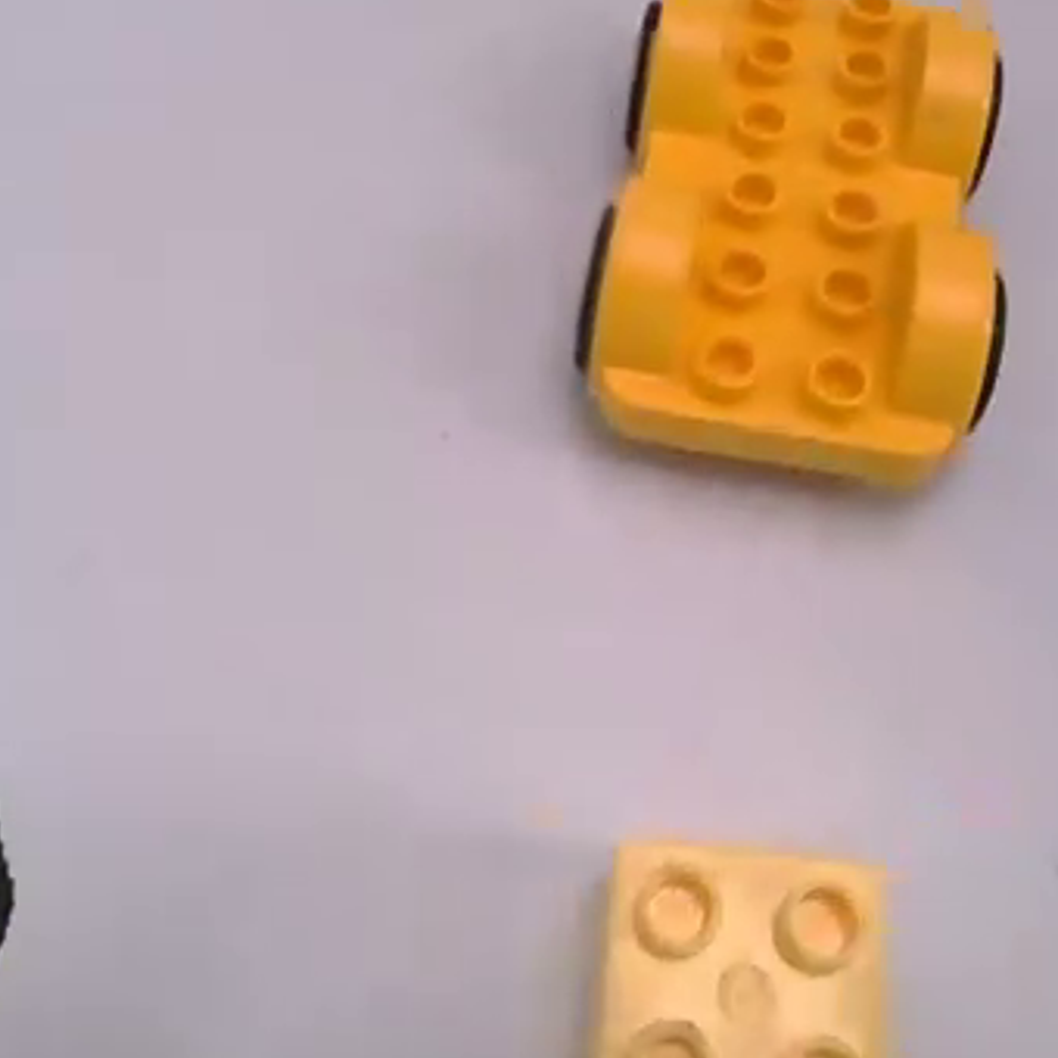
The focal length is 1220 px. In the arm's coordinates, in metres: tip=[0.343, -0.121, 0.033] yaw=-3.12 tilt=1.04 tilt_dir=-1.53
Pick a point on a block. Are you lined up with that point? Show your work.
Block: at (745, 987)
Where the gripper would land if it went straight down: (608, 946)
Error right in the image ≈ 0.015 m
Error up in the image ≈ -0.004 m
Image right, in the arm's axes = (cos(yaw), sin(yaw)) = (cos(-3.12), sin(-3.12)) = (-1.000, -0.022)
Image up, in the arm's axes = (-sin(yaw), cos(yaw)) = (0.022, -1.000)
Move = error right * image right + error up * image up = 0.015 * (-1.000, -0.022) + (-0.004) * (0.022, -1.000) = (-0.015, 0.004) m
Target = tip + move = (0.343, -0.121) + (-0.015, 0.004) = (0.328, -0.117) m
Length of the move = sqrt((-0.015)^2 + 0.004^2) = 0.016 m
Lined up (within 0.02 m)? 0.016 < 0.02, so yes
